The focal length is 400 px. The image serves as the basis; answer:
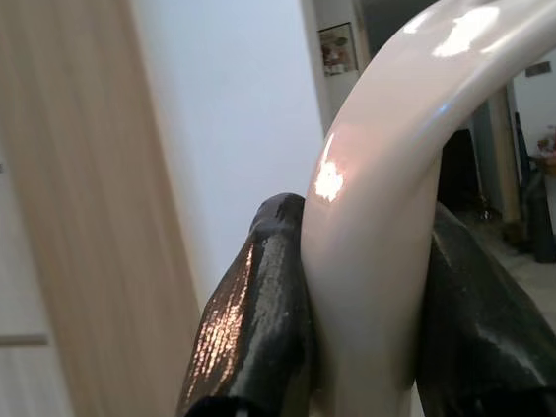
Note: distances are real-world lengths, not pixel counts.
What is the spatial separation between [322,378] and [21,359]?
35.84 inches

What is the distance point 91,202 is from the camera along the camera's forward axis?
2.752 ft

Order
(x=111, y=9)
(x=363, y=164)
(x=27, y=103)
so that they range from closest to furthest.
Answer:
(x=363, y=164) < (x=27, y=103) < (x=111, y=9)

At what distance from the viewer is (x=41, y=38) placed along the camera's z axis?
2.622 feet

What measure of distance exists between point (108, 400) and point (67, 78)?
0.662 meters

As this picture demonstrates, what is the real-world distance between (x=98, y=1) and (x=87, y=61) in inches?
6.38

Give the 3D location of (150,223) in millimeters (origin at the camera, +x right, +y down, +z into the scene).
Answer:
(-308, 34, 976)

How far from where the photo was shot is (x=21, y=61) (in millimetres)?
772

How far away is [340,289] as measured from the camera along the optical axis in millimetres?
61

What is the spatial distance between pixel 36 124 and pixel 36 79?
9.3cm

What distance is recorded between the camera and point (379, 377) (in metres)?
0.066

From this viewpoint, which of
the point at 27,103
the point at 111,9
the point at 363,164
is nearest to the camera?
the point at 363,164

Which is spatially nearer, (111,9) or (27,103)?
(27,103)

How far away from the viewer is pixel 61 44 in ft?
2.707

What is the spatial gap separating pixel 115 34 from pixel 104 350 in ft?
2.357

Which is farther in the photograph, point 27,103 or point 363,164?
point 27,103

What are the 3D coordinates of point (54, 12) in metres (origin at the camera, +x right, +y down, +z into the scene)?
(-0.465, -0.410, 0.822)

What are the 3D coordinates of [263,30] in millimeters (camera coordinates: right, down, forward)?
(-30, -410, 893)

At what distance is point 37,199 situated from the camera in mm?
763

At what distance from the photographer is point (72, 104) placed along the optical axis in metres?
0.829

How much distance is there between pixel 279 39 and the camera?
2.907 feet

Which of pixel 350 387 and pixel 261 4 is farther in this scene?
pixel 261 4

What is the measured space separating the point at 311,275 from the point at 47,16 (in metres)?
0.977
